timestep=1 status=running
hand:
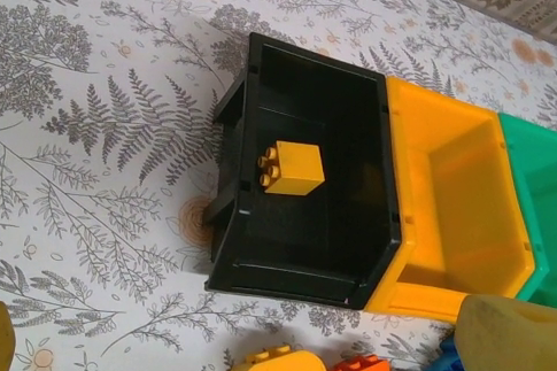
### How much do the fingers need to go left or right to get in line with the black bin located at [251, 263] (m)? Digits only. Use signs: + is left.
-0.014

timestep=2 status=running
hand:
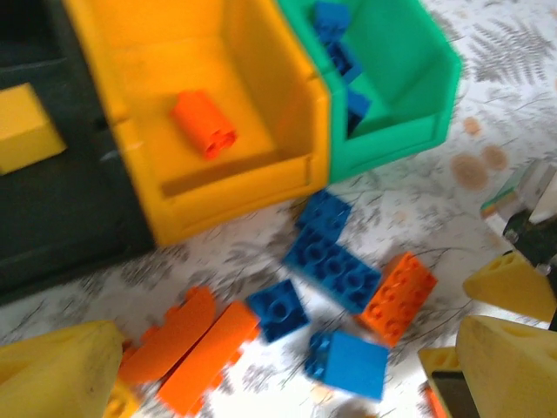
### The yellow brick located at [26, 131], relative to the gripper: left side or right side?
left

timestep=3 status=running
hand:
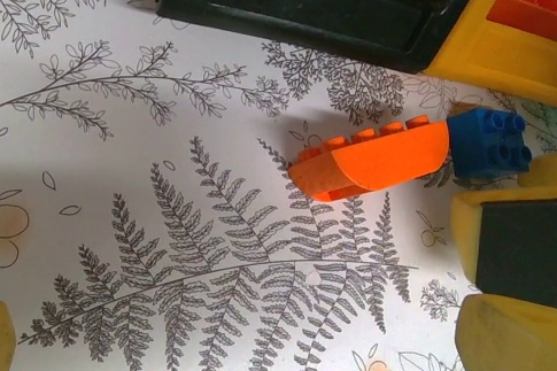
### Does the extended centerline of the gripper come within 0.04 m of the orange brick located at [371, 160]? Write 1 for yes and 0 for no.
0

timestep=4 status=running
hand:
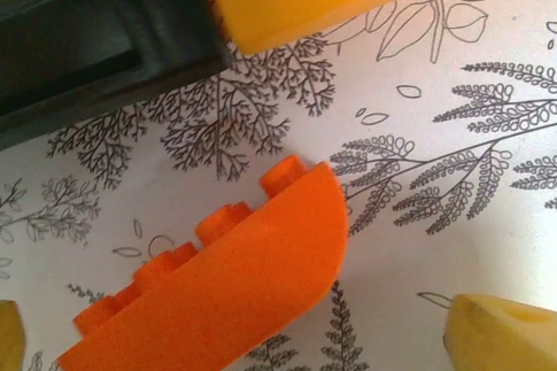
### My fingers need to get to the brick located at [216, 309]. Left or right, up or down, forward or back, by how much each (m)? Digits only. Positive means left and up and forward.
+0.003, +0.012, -0.010

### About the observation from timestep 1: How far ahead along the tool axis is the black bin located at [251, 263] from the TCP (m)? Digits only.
0.163

